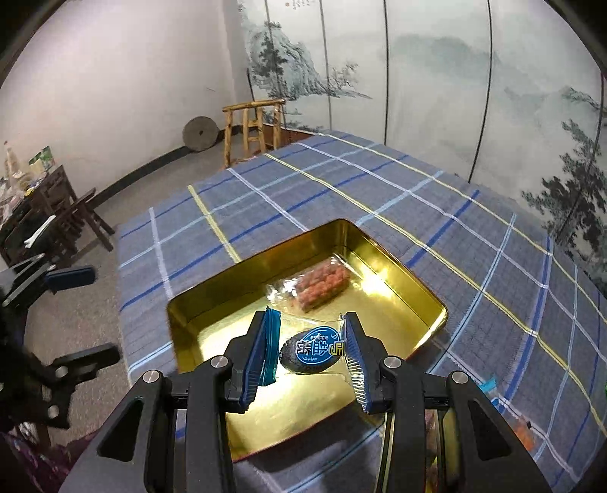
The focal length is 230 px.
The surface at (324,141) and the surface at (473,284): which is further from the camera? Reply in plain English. When the surface at (324,141) and the surface at (473,284) are compared by camera distance, the farther is the surface at (324,141).
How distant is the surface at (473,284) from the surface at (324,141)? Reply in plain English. The segment joining the surface at (324,141) and the surface at (473,284) has a length of 21.4 inches.
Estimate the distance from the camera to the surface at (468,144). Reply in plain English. The distance from the camera to the surface at (468,144) is 28.5 inches.
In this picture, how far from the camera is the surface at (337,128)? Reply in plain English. Measured from the camera, the surface at (337,128) is 53.2 inches away.
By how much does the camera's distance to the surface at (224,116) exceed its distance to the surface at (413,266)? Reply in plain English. The camera's distance to the surface at (224,116) is greater than its distance to the surface at (413,266) by 91.3 inches.
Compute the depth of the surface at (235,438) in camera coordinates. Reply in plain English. In this image, the depth of the surface at (235,438) is roughly 6.3 inches.
